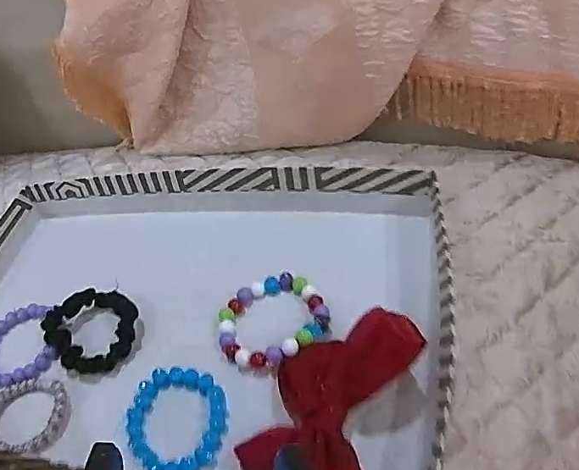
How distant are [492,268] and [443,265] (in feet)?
0.183

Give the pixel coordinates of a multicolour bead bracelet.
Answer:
(232, 320)

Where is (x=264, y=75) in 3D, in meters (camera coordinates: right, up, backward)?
(-0.016, 0.131, -0.416)

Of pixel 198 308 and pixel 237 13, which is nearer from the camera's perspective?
pixel 198 308

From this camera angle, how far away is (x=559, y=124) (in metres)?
0.370

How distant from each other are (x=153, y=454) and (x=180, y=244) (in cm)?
16.3

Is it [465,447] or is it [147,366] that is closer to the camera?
[465,447]

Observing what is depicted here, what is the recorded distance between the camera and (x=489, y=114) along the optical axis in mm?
376

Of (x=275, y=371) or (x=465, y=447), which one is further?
(x=275, y=371)

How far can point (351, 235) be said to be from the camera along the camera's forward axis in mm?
351

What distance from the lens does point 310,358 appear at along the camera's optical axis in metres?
0.264

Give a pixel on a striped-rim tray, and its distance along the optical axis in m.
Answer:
(228,185), 0.374 m

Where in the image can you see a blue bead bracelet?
[139, 422]

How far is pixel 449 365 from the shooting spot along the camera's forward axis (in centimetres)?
22.9

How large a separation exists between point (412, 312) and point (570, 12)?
0.822 feet

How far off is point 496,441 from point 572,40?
0.927 feet

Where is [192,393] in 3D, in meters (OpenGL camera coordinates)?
(-0.052, -0.086, -0.272)

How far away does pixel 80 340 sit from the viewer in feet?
1.023

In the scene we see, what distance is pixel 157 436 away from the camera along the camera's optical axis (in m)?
0.253

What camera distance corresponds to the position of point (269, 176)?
36.4cm
